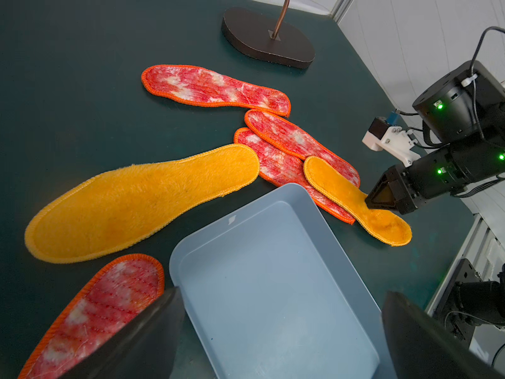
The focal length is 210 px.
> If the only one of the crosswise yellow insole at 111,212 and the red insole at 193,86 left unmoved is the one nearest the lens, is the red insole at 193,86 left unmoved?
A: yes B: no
B
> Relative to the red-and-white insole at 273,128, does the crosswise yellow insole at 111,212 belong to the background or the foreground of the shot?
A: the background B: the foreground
B
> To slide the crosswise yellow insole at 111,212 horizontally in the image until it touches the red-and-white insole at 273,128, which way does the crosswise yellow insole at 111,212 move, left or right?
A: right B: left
A
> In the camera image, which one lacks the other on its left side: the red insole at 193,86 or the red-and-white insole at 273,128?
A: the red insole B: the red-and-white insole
A
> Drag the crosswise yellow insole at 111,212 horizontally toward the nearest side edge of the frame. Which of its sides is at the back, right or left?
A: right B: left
A
